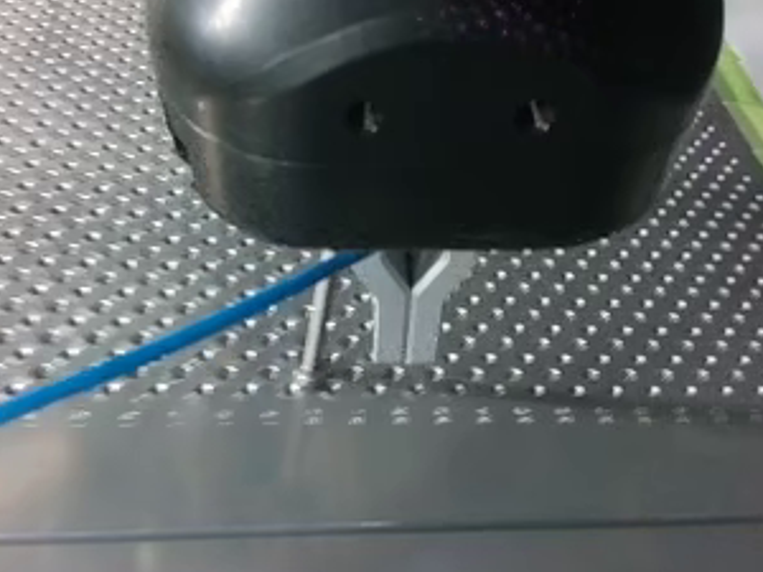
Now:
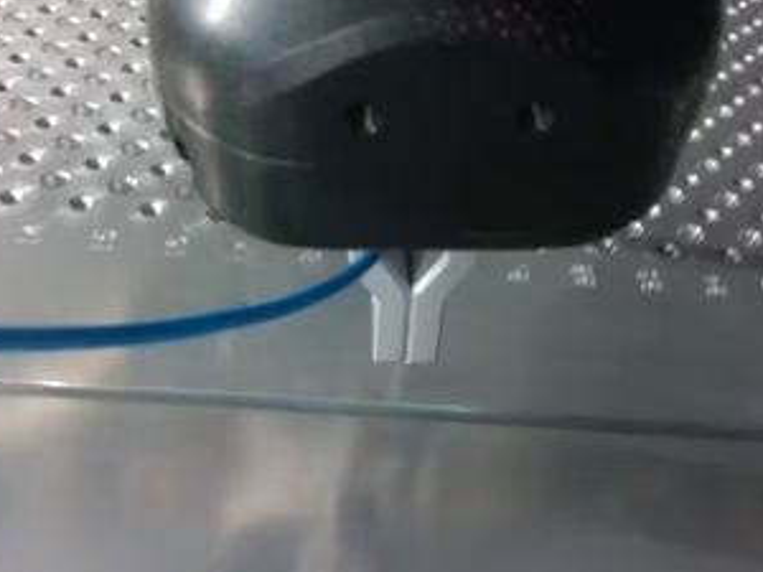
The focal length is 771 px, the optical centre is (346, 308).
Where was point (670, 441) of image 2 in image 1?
[442, 534]
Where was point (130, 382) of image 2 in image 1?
[109, 526]
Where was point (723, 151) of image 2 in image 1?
[508, 299]
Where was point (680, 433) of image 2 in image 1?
[449, 528]
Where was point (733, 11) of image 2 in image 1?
hidden
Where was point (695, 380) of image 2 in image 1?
[463, 489]
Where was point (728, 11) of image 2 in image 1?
hidden
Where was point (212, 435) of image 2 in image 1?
[162, 559]
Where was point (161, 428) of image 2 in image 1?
[131, 556]
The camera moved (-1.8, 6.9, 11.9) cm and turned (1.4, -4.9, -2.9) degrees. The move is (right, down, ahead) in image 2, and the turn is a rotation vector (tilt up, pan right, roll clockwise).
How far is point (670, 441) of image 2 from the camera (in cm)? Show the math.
Match in image 1: (442, 534)
Lens distortion: small
Corrected for the turn = (442, 534) rotated by (-1.4, 4.9, 2.9) degrees = (498, 564)
Parallax in x = 498 - 670 = -172 px
Pixels from centre = 498 - 346 = 152 px
Depth = (focal length × move right - pixels from centre × move ahead) / parallax = (771 × (-1.8) - 152 × 11.9) / (-172) = (-1387.8 - 1808.8) / (-172) = -3196.6 / (-172) = 18.6 cm
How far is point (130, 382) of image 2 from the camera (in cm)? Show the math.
Match in image 1: (109, 526)
Lens distortion: small
Corrected for the turn = (109, 526) rotated by (-1.4, 4.9, 2.9) degrees = (167, 531)
Parallax in y = 531 - 382 = 149 px
Pixels from centre = 531 - 308 = 223 px
Depth = (focal length × move down - pixels from centre × move ahead) / parallax = (771 × 6.9 - 223 × 11.9) / 149 = (5319.9 - 2653.7) / 149 = 2666.2 / 149 = 17.9 cm
